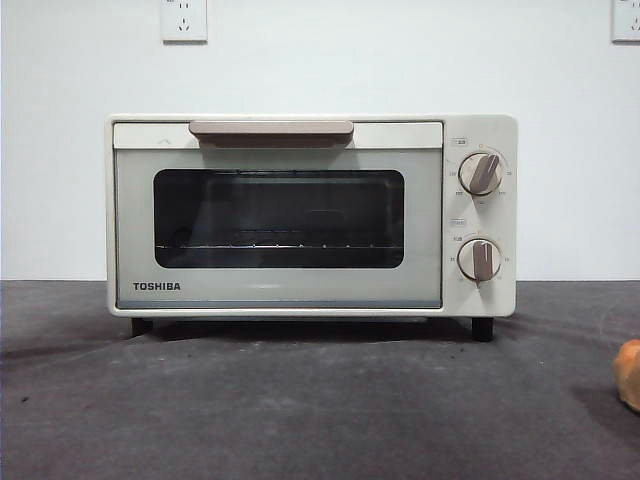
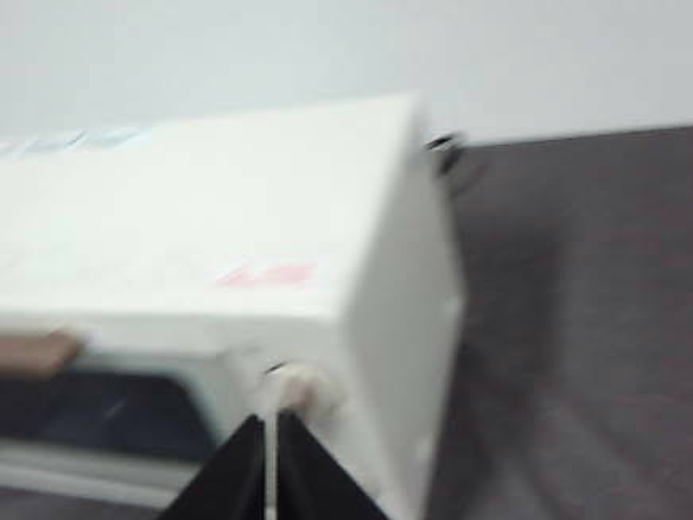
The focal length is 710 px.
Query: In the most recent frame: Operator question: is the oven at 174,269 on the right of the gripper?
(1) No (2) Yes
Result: 1
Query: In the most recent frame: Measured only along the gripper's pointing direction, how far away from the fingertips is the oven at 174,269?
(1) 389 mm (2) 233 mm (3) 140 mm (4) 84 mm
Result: 2
